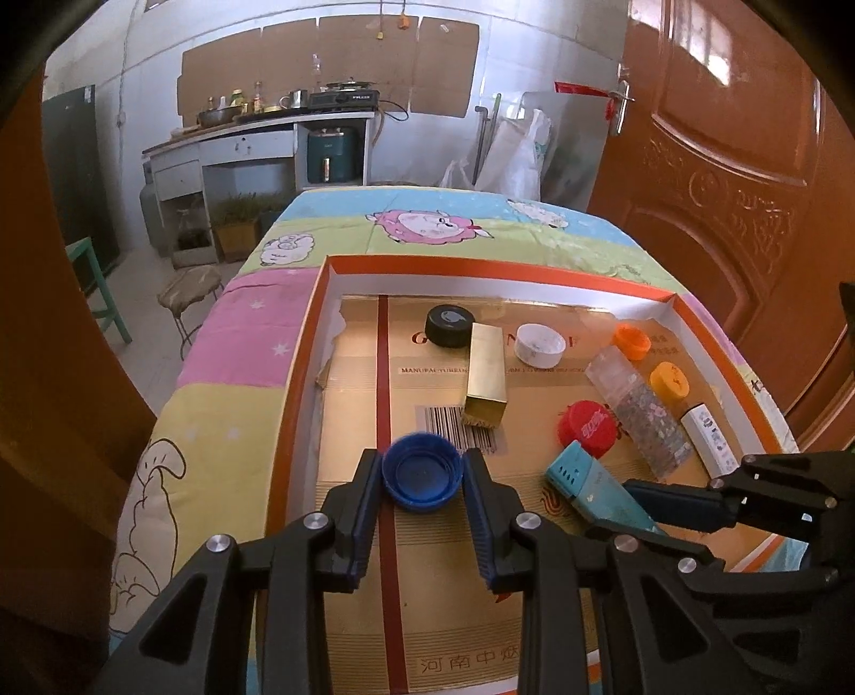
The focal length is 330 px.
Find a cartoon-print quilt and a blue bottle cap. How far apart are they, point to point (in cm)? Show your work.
Cartoon-print quilt: at (203, 471), depth ≈ 11.9 cm
Blue bottle cap: at (422, 466), depth ≈ 12.6 cm
Gap in the image plane ≈ 9.9 cm
Depth gap = 12.6 - 11.9 = 0.7 cm
Distance = √(gap in the image plane² + depth gap²) = √(9.9² + 0.7²) = 9.9 cm
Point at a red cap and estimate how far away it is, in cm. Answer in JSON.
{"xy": [586, 423], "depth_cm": 14.2}
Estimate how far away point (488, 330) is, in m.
0.17
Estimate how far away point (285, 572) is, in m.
0.06
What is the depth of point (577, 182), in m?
1.19
